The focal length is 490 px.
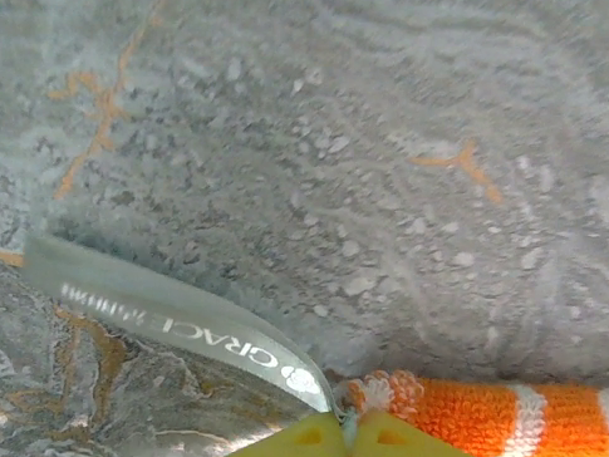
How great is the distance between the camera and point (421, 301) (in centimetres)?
9.9

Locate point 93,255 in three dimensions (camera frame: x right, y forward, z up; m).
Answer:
(-0.036, 0.086, -0.005)

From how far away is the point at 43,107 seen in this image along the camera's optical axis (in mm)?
83

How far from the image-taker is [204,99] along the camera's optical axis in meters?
0.086

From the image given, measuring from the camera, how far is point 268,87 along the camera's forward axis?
0.088m

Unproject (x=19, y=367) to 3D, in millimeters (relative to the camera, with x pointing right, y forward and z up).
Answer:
(-50, 89, -25)

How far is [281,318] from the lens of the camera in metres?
0.095

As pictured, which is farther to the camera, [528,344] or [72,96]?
[528,344]

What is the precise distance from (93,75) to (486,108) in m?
0.070

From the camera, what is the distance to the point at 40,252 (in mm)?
86

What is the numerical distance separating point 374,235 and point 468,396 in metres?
0.039

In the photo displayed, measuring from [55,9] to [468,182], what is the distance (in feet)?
0.253

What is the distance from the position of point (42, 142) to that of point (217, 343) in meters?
0.044

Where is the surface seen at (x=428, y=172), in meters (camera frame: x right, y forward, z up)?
(0.024, 0.095, 0.011)

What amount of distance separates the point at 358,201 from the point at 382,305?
22 millimetres

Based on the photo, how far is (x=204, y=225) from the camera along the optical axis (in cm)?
9.0

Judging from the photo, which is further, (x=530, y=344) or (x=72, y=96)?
(x=530, y=344)

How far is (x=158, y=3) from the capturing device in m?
0.083

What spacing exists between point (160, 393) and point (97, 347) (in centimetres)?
1.4

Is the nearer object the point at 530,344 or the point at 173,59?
the point at 173,59

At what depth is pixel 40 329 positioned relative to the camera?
0.290 ft
